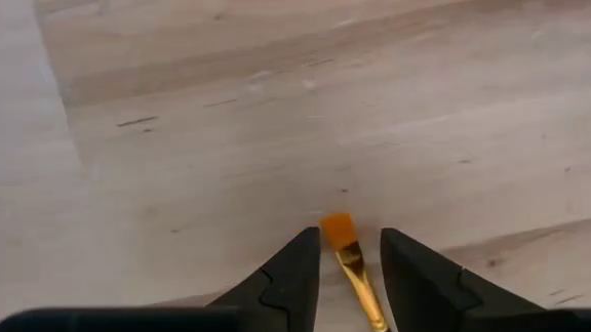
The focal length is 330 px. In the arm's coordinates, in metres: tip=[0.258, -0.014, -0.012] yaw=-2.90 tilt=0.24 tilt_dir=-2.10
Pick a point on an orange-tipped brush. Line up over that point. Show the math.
Orange-tipped brush: pixel (355, 268)
Spot straight below the gripper: (351, 244)
Gap right in the image ~ 0.001 m
Gap up in the image ~ -0.008 m
Image right, in the arm's axes = (cos(yaw), sin(yaw)) = (cos(-2.90), sin(-2.90)) = (-0.971, -0.239)
Image up, in the arm's axes = (-sin(yaw), cos(yaw)) = (0.239, -0.971)
Move = gap right * image right + gap up * image up = 0.001 * (-0.971, -0.239) + (-0.008) * (0.239, -0.971) = (-0.003, 0.008) m
New position = tip + move = (0.258, -0.014) + (-0.003, 0.008) = (0.255, -0.006) m
Distance to move = sqrt((-0.003)**2 + 0.008**2) = 0.009 m
Lined up before moving (within 0.02 m)? 0.009 < 0.02, so yes
